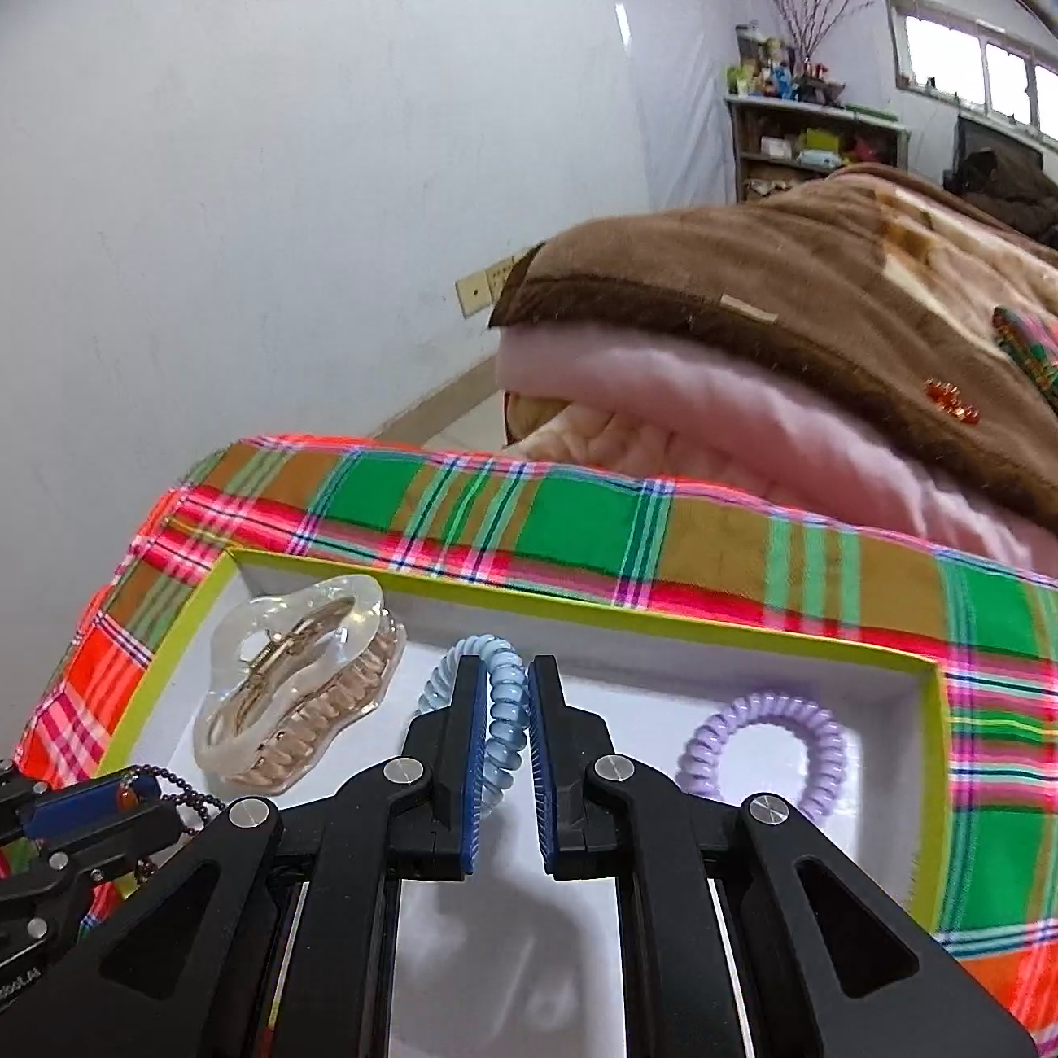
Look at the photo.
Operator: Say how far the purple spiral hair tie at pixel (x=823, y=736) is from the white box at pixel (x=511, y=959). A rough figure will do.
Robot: About 0.12 metres
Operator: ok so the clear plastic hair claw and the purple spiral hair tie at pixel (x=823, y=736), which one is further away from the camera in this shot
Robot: The clear plastic hair claw
